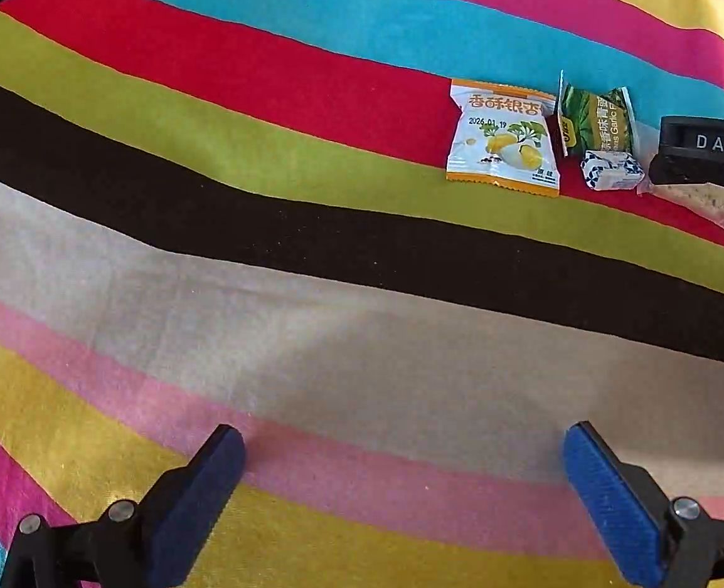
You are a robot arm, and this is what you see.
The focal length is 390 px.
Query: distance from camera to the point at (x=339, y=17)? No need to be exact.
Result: It's 21 cm away.
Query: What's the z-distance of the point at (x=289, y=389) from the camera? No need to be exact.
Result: Roughly 13 cm.
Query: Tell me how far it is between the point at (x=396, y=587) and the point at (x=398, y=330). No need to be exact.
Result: Somewhere around 9 cm.
